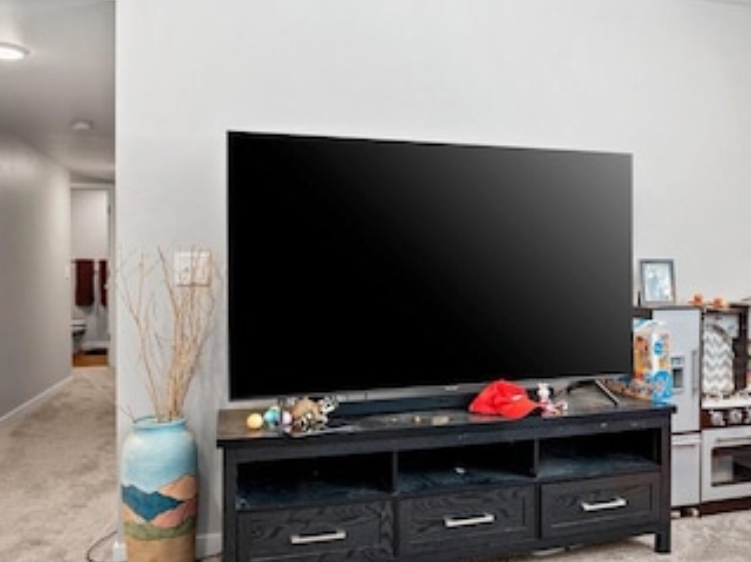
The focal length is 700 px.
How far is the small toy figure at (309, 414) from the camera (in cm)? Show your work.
Opposite edges: (285, 408), (336, 408)
Actual size ~ 18.1 cm
Size in pixels = 336 - 285 = 51 px
Depth = focal length * actual size / size in pixels = 700 * 18.1 / 51 = 248.4 cm
